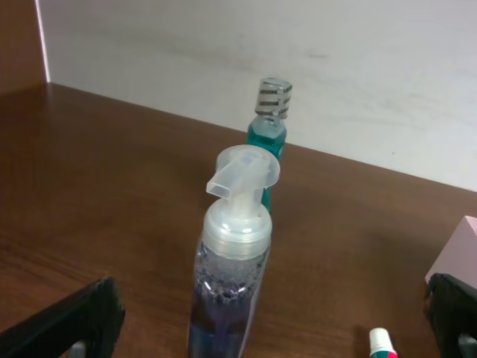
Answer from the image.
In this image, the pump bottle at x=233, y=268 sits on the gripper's left.
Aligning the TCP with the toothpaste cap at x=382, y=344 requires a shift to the right.
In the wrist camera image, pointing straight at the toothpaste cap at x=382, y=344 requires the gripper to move down.
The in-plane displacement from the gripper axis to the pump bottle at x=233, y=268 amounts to 0.023 m to the left and 0.046 m down.
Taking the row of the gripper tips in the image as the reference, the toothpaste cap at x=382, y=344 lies below it.
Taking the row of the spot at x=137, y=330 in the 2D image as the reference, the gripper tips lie above it.
